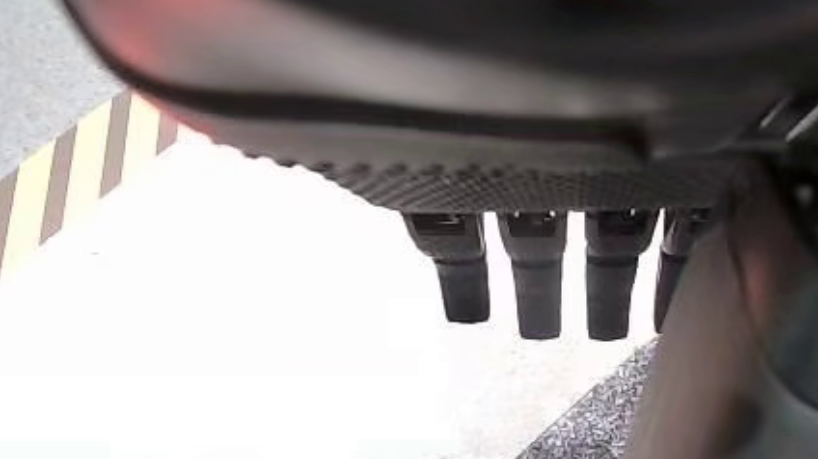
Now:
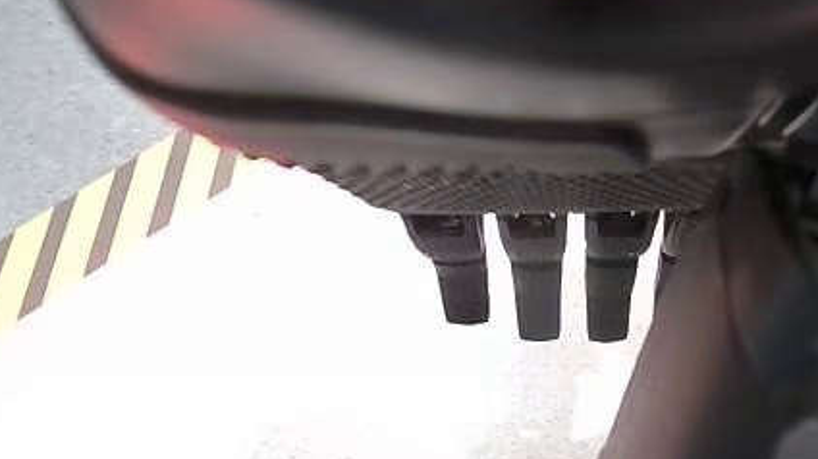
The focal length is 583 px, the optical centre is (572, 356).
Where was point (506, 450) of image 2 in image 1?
[392, 450]
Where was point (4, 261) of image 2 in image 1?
out of view
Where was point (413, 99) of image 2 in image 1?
on the gripper
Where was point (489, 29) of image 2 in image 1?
on the gripper
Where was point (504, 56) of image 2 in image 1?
on the gripper
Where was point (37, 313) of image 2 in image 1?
out of view
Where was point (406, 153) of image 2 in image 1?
on the gripper
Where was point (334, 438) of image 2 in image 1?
out of view
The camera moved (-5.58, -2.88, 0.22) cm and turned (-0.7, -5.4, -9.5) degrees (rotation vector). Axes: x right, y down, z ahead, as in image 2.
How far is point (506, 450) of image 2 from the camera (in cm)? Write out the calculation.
In image 1: (392, 450)
Lens distortion: small
Without the rotation = (392, 450) rotated by (0.7, 5.4, 9.5) degrees = (439, 415)
Parallax in x = 439 - 506 = -67 px
Pixels from centre = 439 - 572 = -133 px
Depth = (focal length × move right - pixels from centre × move ahead) / parallax = (583 × (-5.58) - (-133) × 0.22) / (-67) = (-3253.14 - (-29.26)) / (-67) = -3223.88 / (-67) = 48.1 cm
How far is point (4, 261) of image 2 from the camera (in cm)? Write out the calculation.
In image 1: out of view, so can't triangulate
Estimated depth ≈ 50.2 cm
